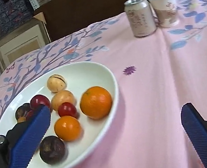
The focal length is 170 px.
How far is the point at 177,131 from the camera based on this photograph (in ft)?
0.586

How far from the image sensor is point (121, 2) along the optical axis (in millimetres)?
1022

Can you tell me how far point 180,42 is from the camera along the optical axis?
0.301m

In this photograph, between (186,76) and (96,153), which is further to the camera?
(186,76)

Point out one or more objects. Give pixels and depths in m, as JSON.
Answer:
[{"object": "white plate", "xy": [91, 132], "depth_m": 0.230}, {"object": "paper cup", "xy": [165, 7], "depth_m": 0.334}, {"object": "drink can", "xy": [140, 20], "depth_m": 0.362}]

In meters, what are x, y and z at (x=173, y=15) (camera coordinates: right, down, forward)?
(0.169, -0.162, 0.348)

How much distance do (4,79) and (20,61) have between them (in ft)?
0.361

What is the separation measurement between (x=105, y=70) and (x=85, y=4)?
0.947 metres

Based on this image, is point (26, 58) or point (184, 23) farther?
point (26, 58)

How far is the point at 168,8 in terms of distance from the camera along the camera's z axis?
0.333m

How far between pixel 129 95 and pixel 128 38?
20.8cm

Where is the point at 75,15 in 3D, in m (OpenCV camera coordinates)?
(-0.211, -0.484, 1.110)

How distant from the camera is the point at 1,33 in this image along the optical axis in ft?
4.463

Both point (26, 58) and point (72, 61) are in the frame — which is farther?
point (26, 58)

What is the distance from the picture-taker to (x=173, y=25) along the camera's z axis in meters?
0.362

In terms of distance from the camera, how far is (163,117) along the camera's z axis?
205 millimetres

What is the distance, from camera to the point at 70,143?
22.7 cm

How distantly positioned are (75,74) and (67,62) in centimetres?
11.8
